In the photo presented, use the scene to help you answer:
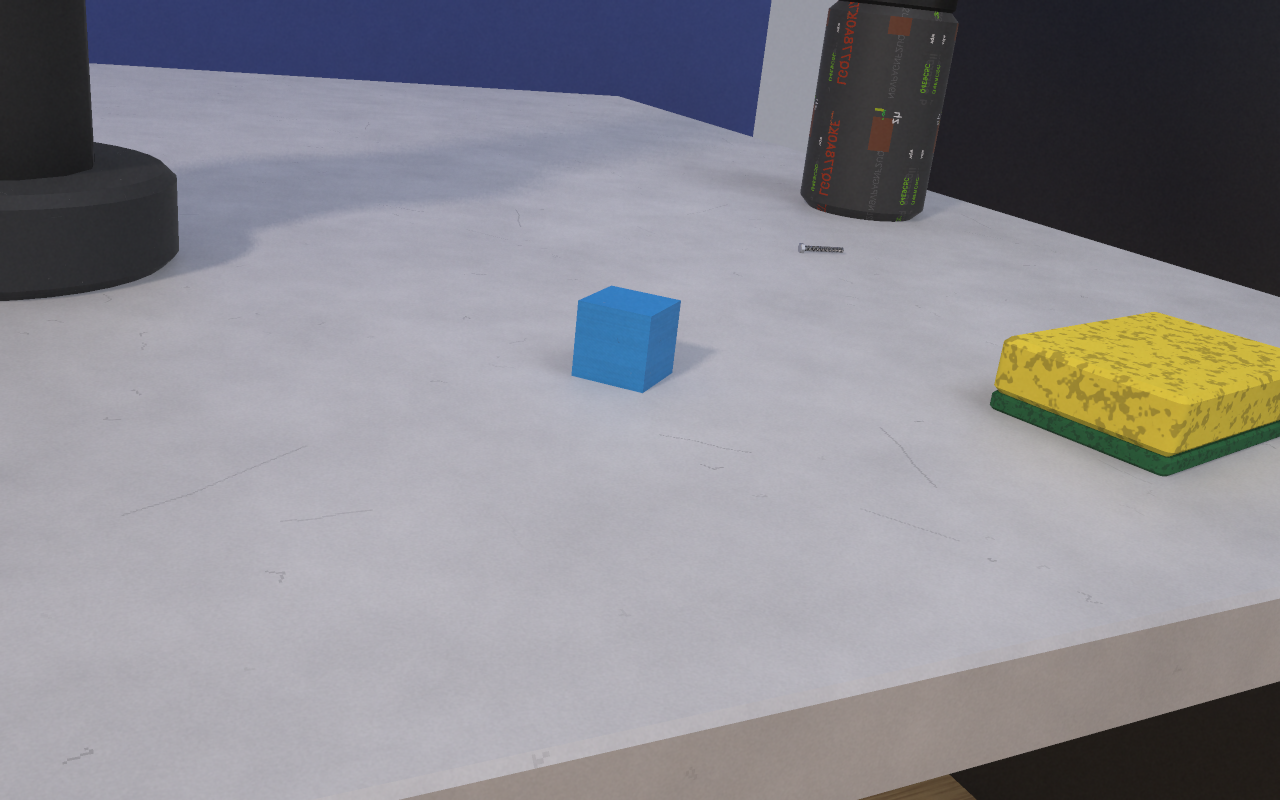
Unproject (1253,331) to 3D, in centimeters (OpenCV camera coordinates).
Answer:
(28.4, -3.2, 52.6)

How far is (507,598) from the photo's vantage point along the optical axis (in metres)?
0.232

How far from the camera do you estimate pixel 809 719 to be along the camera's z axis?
21.3cm

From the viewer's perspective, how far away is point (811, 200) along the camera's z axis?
70.7cm

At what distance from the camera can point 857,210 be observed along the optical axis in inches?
27.14

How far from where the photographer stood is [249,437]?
0.964 ft

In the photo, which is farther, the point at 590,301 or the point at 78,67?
the point at 78,67

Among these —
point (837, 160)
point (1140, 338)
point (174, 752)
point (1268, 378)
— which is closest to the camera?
point (174, 752)

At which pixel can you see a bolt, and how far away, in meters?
[819,248], 0.586 meters

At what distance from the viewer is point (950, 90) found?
1.246 metres

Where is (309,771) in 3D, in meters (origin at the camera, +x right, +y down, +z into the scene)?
(-0.051, 0.058, 0.177)

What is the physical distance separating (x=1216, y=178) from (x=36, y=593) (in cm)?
99.4

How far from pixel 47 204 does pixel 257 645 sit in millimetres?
234

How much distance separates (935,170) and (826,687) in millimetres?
1145

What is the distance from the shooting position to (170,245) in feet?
1.407

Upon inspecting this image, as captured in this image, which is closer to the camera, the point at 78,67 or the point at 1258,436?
the point at 1258,436

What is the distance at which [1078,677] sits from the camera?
0.812 feet

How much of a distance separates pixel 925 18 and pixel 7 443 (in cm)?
54.4
